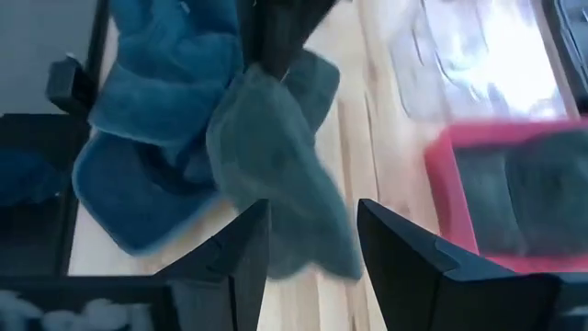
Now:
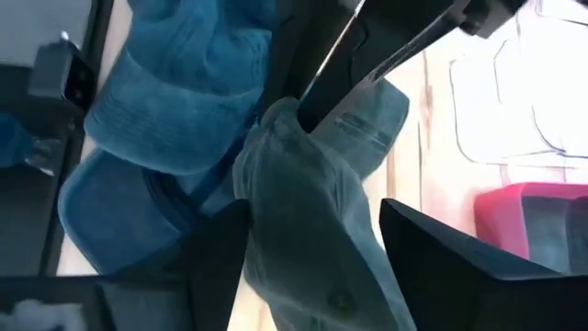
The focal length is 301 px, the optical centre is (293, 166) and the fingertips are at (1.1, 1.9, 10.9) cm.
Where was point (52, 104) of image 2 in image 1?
[64, 104]
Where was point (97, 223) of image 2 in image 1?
[103, 191]
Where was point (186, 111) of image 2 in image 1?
[164, 97]
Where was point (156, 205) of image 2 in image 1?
[148, 177]
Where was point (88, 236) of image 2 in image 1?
[96, 202]
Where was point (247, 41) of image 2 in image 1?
[207, 42]
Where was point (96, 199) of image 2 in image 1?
[101, 174]
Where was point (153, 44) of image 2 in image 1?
[134, 51]
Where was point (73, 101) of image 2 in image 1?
[80, 100]
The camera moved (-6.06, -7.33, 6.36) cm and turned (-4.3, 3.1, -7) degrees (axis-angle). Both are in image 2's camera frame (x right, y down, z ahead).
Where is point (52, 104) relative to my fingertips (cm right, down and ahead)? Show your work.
Match in image 1: (64, 104)
Lens distortion: small
With the camera's turn undone = (64, 104) rotated by (4.3, -3.1, 7) degrees = (43, 46)
Parallax in y = 46 - 104 = -58 px
Pixels from centre = 46 - 166 = -120 px
Depth = (focal length * move down - pixels from centre * move ahead) / parallax = (301 * (-7.33) - (-120) * 6.36) / (-58) = (-2206.33 - (-763.2)) / (-58) = -1443.13 / (-58) = 24.9 cm
Right of the camera: about -20.2 cm
Down from the camera: about -5.2 cm
Offset = (right, down, depth) - fingertips = (-20.2, -5.2, 24.9) - (1.1, 1.9, 10.9) = (-21.3, -7.1, 14.0) cm
Is that point where the fingertips would close? no
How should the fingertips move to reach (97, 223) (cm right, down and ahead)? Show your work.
Match in image 1: (103, 191)
Lens distortion: small
With the camera's turn undone = (103, 191) rotated by (4.3, -3.1, 7) degrees = (79, 144)
Parallax in y = 144 - 223 = -79 px
Pixels from centre = 144 - 166 = -22 px
Depth = (focal length * move down - pixels from centre * move ahead) / parallax = (301 * (-7.33) - (-22) * 6.36) / (-79) = (-2206.33 - (-139.92)) / (-79) = -2066.41 / (-79) = 26.2 cm
Right of the camera: about -17.2 cm
Down from the camera: about 5.1 cm
Offset = (right, down, depth) - fingertips = (-17.2, 5.1, 26.2) - (1.1, 1.9, 10.9) = (-18.3, 3.2, 15.3) cm
Is that point where the fingertips would close? no
